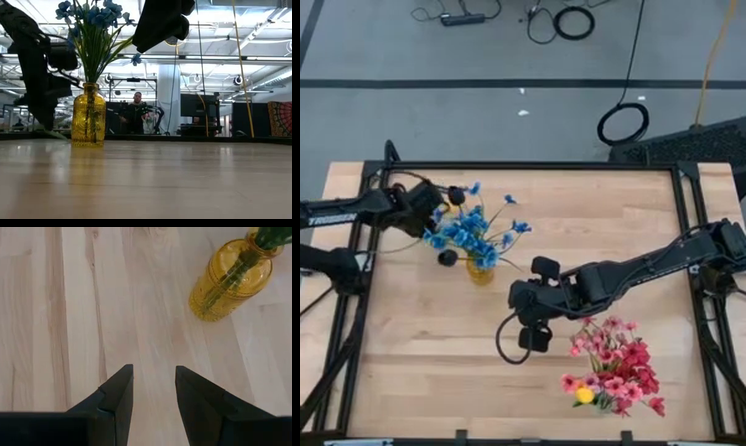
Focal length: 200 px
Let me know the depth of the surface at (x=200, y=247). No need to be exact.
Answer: 0.32 meters
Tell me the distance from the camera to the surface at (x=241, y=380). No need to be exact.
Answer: 0.27 meters
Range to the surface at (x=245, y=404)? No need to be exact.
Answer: 0.07 meters
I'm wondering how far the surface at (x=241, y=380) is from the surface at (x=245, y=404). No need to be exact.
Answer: 0.22 meters
